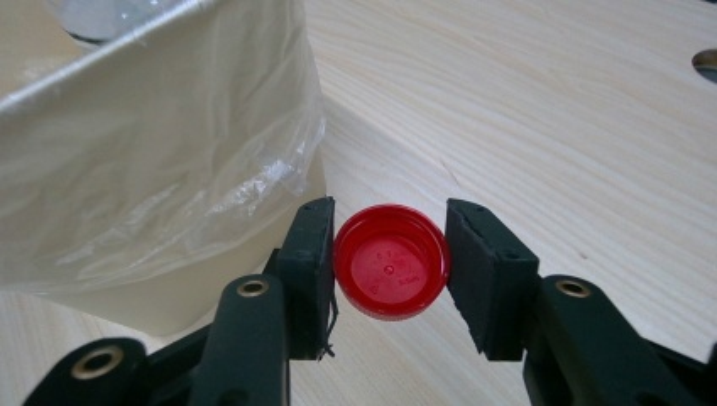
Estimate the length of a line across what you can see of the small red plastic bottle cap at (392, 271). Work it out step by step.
Real size ≈ 2.8 cm
Endpoints: (392, 205), (392, 318)
Size in the image = 318 − 205 = 113 px
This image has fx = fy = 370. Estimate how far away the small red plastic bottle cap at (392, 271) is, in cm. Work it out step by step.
Depth = focal length × real size / size in the image = 370 × 2.8 / 113 = 9.2 cm
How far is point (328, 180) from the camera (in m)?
0.248
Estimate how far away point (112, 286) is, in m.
0.138
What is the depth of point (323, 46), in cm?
33.4
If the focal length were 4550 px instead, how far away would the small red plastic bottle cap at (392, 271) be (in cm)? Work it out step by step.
Depth = focal length × real size / size in the image = 4550 × 2.8 / 113 = 112.7 cm
